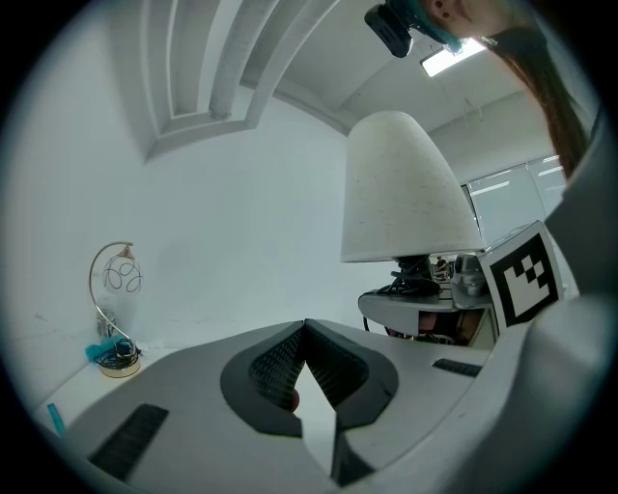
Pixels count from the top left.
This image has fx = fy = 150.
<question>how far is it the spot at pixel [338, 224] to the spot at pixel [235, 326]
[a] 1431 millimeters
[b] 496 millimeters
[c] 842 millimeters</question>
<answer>c</answer>
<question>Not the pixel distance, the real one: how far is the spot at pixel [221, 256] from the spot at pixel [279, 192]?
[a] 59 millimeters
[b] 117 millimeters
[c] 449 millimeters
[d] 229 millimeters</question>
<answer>c</answer>
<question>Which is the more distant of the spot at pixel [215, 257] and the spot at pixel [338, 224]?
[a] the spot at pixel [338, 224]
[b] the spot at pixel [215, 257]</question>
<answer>a</answer>
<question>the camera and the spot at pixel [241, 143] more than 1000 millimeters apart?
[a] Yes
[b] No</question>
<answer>b</answer>
